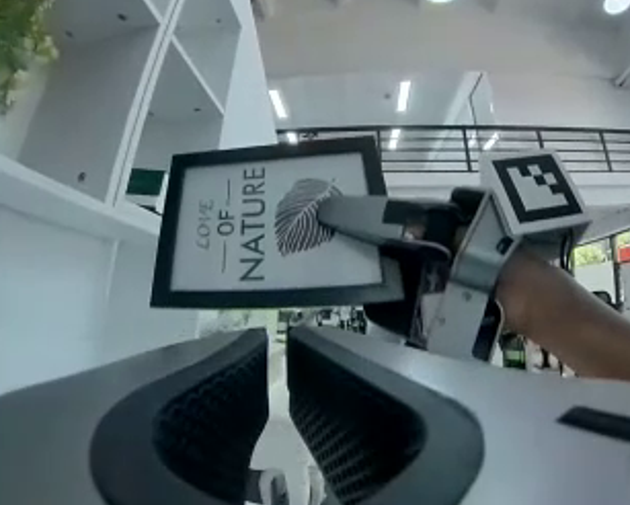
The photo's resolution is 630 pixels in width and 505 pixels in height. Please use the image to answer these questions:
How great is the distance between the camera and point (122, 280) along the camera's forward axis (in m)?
0.636

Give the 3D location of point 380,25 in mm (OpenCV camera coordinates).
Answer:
(1370, -4119, 4778)

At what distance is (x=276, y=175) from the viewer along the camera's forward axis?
0.278 metres

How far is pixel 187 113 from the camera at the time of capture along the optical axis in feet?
2.137

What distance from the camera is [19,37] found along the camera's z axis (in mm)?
225

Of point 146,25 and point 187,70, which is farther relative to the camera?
point 187,70

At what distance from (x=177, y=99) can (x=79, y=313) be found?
0.522m

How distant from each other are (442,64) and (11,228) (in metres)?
6.178

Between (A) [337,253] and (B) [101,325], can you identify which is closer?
(A) [337,253]

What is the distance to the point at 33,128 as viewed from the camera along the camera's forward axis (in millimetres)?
369

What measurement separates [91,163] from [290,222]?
1.021ft

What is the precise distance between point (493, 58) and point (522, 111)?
1108 mm

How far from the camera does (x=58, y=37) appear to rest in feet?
1.165

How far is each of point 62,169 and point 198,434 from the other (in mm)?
459

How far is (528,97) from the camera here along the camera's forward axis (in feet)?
15.861

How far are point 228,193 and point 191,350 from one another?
8.19 inches

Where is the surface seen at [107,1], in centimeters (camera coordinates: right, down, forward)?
(-31.4, -37.6, 30.7)

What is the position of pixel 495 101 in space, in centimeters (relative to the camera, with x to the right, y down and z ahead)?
(340.3, -257.3, 492.2)

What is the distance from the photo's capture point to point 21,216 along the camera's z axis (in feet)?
1.286

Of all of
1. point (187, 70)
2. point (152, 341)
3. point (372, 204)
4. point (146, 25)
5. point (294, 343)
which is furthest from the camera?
point (152, 341)

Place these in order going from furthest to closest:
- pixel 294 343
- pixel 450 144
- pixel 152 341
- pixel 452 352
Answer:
pixel 450 144 → pixel 152 341 → pixel 452 352 → pixel 294 343

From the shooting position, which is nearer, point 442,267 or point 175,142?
point 442,267

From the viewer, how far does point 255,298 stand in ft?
0.809
